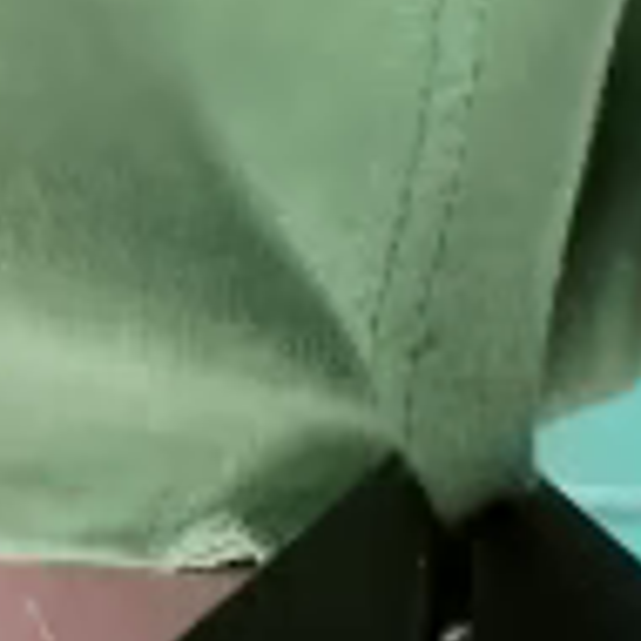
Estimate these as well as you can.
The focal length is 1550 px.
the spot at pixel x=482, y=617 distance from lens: 0.13 meters
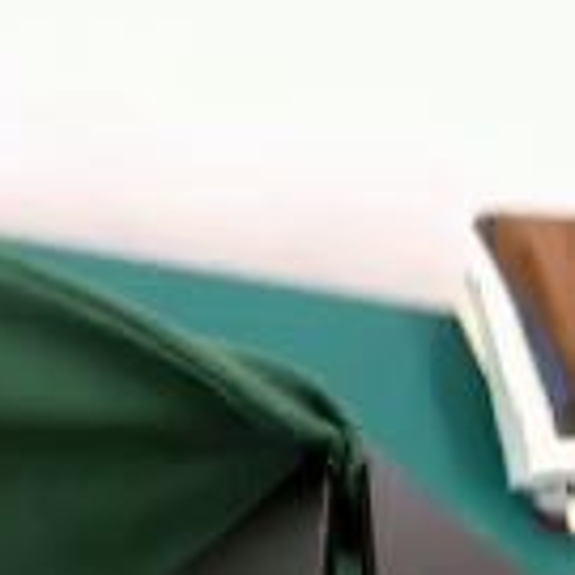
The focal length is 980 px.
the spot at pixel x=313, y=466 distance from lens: 0.15 meters
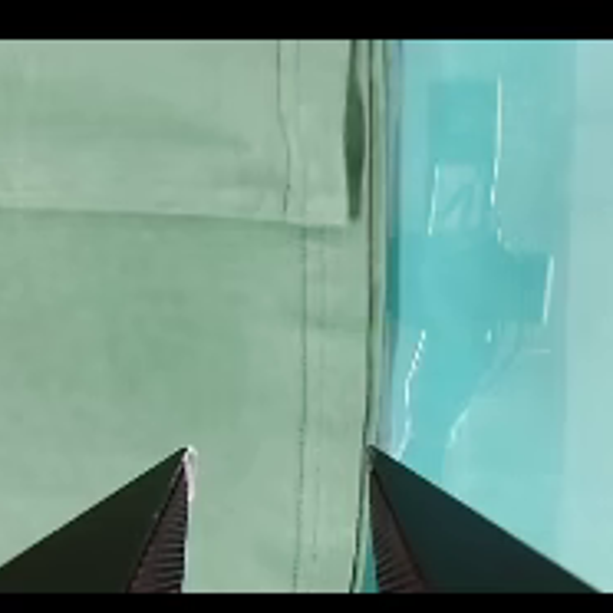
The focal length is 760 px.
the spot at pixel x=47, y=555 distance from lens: 0.11 meters
